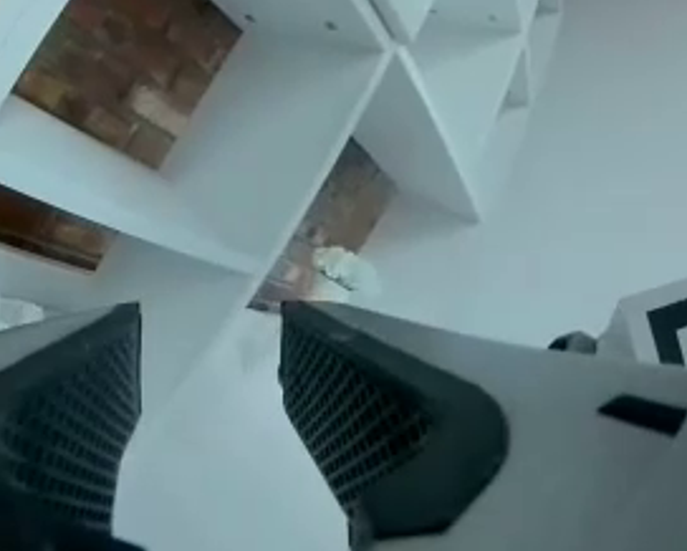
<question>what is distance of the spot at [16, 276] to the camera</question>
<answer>Around 376mm.</answer>
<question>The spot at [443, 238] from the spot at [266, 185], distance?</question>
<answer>Somewhere around 716mm.</answer>
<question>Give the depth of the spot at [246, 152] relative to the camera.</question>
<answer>382mm, roughly.</answer>
